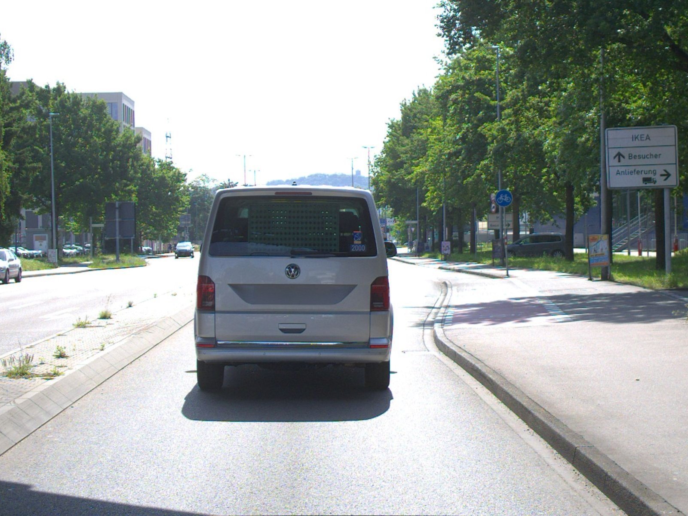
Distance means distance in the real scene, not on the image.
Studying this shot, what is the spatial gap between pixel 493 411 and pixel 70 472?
4.53 metres

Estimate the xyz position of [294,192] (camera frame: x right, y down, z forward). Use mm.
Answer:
(-430, -568, 12833)

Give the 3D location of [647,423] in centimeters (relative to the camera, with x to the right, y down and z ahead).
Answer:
(225, 122, 1092)

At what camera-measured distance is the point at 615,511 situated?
27.0 ft

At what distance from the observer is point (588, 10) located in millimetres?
32763

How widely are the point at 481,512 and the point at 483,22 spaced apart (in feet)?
85.2

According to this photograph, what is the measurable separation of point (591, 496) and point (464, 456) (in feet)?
5.41

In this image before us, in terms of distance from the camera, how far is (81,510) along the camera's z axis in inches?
323

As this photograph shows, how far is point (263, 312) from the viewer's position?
42.0 feet

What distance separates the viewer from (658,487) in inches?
326

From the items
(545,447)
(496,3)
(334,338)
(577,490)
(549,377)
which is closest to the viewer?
(577,490)

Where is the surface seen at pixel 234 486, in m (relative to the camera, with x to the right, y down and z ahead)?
(-0.67, 1.39, 9.05)

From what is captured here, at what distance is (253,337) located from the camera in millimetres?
12753

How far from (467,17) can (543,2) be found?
6.47 ft

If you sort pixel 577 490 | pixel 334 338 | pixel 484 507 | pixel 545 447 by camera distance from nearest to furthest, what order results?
pixel 484 507 → pixel 577 490 → pixel 545 447 → pixel 334 338

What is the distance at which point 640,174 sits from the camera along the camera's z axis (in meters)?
34.2

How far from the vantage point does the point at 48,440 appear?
1090cm

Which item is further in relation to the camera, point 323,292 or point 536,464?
point 323,292

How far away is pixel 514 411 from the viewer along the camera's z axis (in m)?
12.8

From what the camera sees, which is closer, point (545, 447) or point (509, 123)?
point (545, 447)

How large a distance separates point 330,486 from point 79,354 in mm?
7733

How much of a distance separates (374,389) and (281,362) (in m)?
1.18

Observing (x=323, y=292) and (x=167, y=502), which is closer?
(x=167, y=502)
